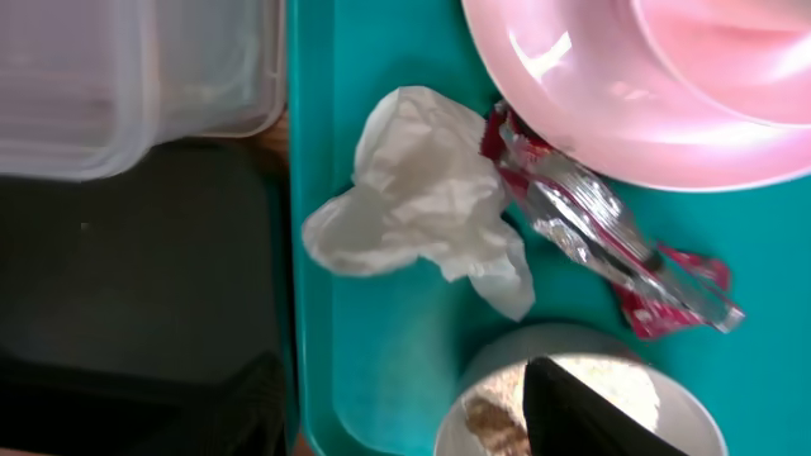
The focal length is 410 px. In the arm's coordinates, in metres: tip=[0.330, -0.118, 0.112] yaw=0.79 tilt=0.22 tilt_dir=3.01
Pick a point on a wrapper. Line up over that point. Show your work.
Wrapper: pixel (608, 247)
Going straight down, the gripper lands at: (428, 266)
Gap right in the image: about 0.062 m
Gap up in the image: about 0.014 m
Image right, in the arm's axes = (cos(yaw), sin(yaw)) = (cos(0.79), sin(0.79)) = (0.704, 0.710)
Image up, in the arm's axes = (-sin(yaw), cos(yaw)) = (-0.710, 0.704)
Move = gap right * image right + gap up * image up = 0.062 * (0.704, 0.710) + 0.014 * (-0.710, 0.704) = (0.034, 0.054) m
Goal = tip + move = (0.330, -0.118) + (0.034, 0.054) = (0.364, -0.064) m
Length of the move = sqrt(0.034^2 + 0.054^2) = 0.064 m
Lined up before moving (within 0.02 m)? 0.064 >= 0.02, so no
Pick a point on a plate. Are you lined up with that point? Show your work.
Plate: pixel (556, 108)
Going straight down, the gripper lands at: (428, 266)
Gap right in the image: about 0.048 m
Gap up in the image: about 0.060 m
Image right, in the arm's axes = (cos(yaw), sin(yaw)) = (cos(0.79), sin(0.79)) = (0.704, 0.710)
Image up, in the arm's axes = (-sin(yaw), cos(yaw)) = (-0.710, 0.704)
Move = gap right * image right + gap up * image up = 0.048 * (0.704, 0.710) + 0.060 * (-0.710, 0.704) = (-0.009, 0.076) m
Goal = tip + move = (0.330, -0.118) + (-0.009, 0.076) = (0.321, -0.042) m
Length of the move = sqrt((-0.009)^2 + 0.076^2) = 0.077 m
Lined up (within 0.02 m)? 0.077 >= 0.02, so no
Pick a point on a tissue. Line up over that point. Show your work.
Tissue: pixel (418, 208)
Going straight down, the gripper lands at: (428, 266)
Gap right in the image: about -0.003 m
Gap up in the image: about 0.025 m
Image right, in the arm's axes = (cos(yaw), sin(yaw)) = (cos(0.79), sin(0.79)) = (0.704, 0.710)
Image up, in the arm's axes = (-sin(yaw), cos(yaw)) = (-0.710, 0.704)
Move = gap right * image right + gap up * image up = -0.003 * (0.704, 0.710) + 0.025 * (-0.710, 0.704) = (-0.020, 0.015) m
Goal = tip + move = (0.330, -0.118) + (-0.020, 0.015) = (0.310, -0.103) m
Length of the move = sqrt((-0.020)^2 + 0.015^2) = 0.025 m
Lined up before moving (within 0.02 m)? 0.025 >= 0.02, so no
